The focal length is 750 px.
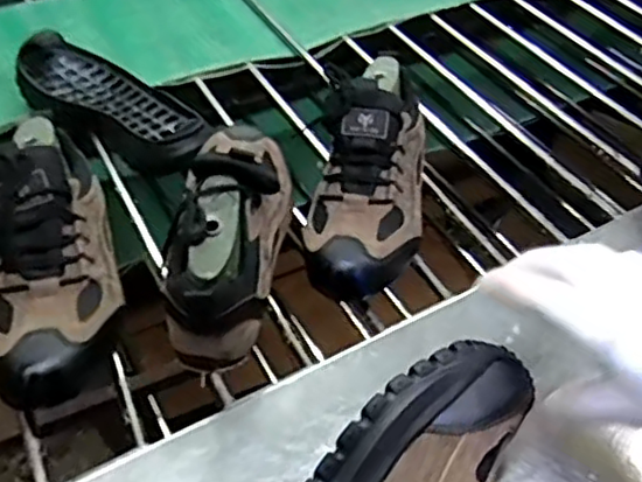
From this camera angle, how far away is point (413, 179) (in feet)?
2.29

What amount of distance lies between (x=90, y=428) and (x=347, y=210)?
1.247ft

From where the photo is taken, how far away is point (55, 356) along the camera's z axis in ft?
1.81

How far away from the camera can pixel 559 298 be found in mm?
470

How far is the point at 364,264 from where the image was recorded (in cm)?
61.9

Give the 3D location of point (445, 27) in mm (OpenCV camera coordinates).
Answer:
(171, -294, 1001)

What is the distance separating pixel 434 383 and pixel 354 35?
0.64 m

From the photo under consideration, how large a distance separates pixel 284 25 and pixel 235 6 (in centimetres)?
8.3

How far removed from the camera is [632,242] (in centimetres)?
66.1

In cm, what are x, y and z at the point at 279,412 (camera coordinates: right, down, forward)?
(-2.8, 12.1, 55.3)

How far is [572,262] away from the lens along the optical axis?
0.49 metres

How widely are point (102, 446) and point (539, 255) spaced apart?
0.53 metres

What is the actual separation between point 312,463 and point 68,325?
0.675 feet

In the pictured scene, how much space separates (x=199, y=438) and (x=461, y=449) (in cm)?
20.0

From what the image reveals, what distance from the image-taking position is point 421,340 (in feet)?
1.95

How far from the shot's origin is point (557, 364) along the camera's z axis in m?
0.58

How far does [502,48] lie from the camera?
103.4 cm

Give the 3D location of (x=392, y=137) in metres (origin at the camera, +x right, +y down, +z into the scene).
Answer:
(0.065, -0.094, 0.666)
